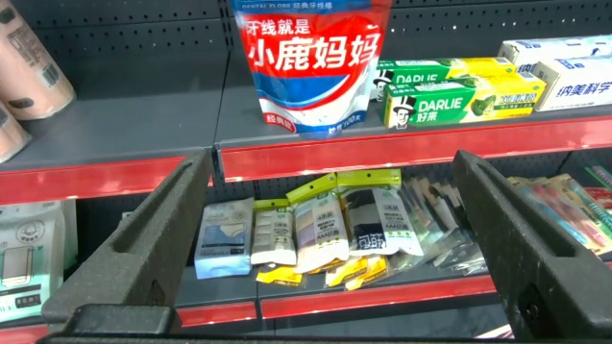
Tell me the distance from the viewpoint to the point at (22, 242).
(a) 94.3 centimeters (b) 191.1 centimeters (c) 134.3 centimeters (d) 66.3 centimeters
(d)
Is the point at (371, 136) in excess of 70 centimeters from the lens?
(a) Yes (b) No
(b)
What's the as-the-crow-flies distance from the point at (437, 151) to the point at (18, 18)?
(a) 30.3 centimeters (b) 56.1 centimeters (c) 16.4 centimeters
(b)
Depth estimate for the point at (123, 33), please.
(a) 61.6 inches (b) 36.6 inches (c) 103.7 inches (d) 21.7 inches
(d)
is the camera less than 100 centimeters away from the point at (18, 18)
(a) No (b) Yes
(b)
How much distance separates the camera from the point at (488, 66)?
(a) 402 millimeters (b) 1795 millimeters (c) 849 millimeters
(a)
